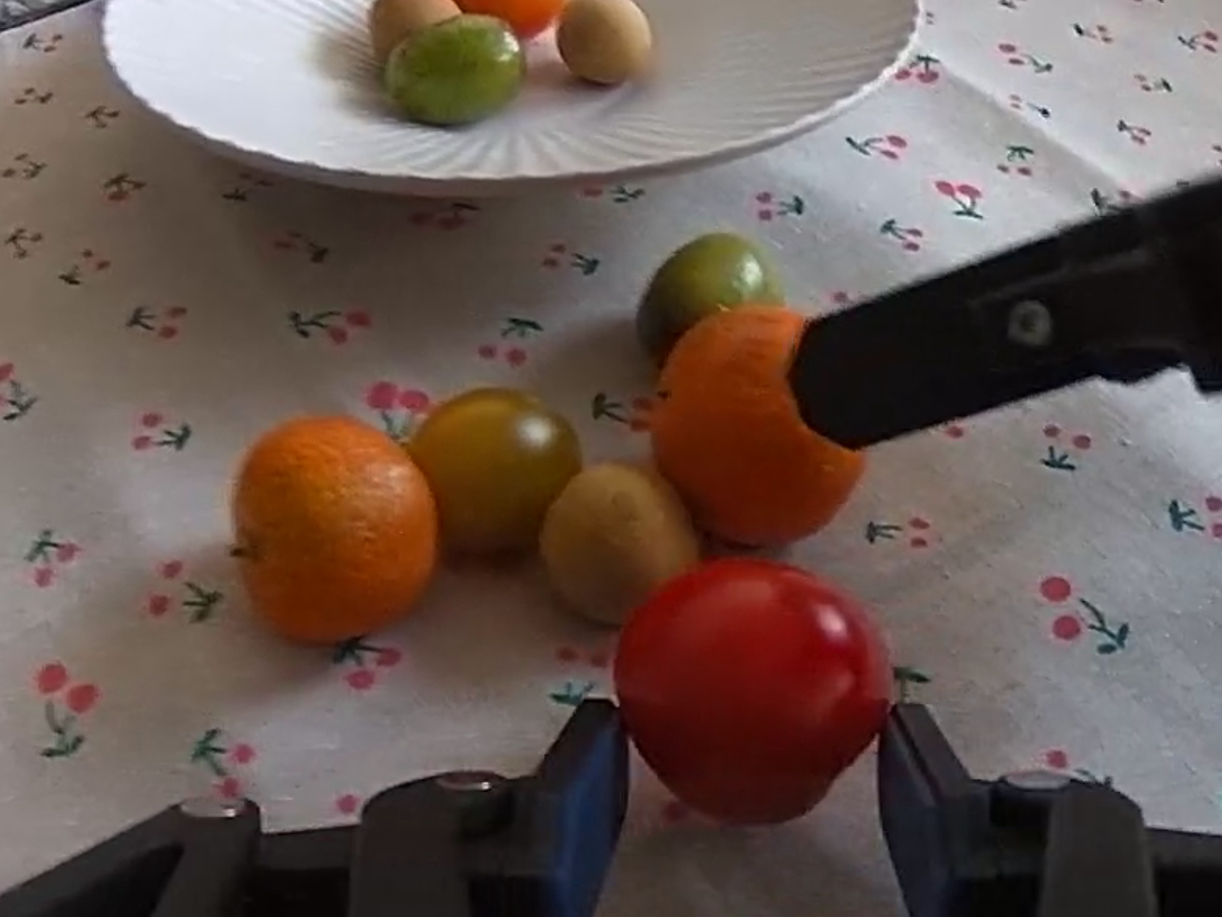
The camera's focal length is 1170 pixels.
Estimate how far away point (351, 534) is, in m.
0.17
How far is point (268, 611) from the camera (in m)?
0.17
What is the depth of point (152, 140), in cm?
27.5
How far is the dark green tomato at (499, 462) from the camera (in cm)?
20.3
